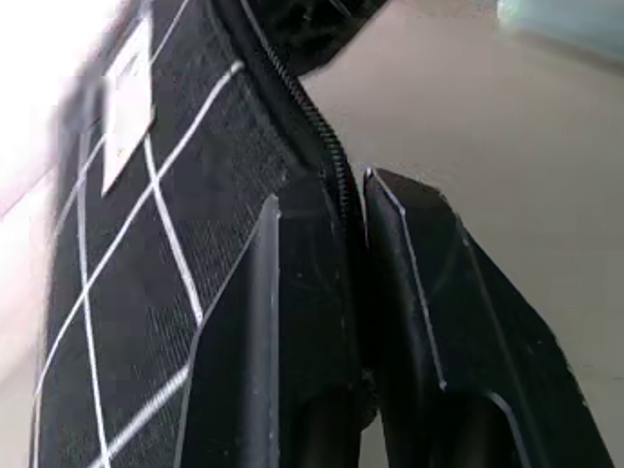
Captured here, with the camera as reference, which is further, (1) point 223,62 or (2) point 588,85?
(2) point 588,85

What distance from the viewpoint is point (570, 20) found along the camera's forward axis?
0.251 meters

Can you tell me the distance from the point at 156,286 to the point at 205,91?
1.51 inches

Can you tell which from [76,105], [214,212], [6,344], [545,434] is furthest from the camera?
[76,105]

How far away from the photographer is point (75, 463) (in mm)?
143

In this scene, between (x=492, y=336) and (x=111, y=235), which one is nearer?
(x=492, y=336)

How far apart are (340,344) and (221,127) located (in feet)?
0.231

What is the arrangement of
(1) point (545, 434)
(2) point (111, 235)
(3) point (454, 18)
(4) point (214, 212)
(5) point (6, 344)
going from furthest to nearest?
(3) point (454, 18) → (5) point (6, 344) → (2) point (111, 235) → (4) point (214, 212) → (1) point (545, 434)

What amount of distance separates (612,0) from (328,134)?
0.189 metres

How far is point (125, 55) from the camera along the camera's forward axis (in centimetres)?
19.4

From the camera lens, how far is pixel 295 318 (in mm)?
68

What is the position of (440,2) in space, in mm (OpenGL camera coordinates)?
(54, 97, -291)

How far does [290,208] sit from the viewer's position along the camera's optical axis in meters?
0.080

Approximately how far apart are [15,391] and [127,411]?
8.3cm

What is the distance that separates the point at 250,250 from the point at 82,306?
0.315 ft

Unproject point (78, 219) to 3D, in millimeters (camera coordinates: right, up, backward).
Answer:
(-61, 4, -187)

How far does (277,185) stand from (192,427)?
0.163 ft

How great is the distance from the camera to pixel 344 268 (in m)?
0.074

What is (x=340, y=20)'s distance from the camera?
18.1cm

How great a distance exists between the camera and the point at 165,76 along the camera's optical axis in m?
0.155

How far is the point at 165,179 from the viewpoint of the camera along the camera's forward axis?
0.140 m

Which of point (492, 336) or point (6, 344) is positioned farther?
point (6, 344)

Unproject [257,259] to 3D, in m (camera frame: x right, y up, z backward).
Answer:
(-0.006, -0.003, -0.076)
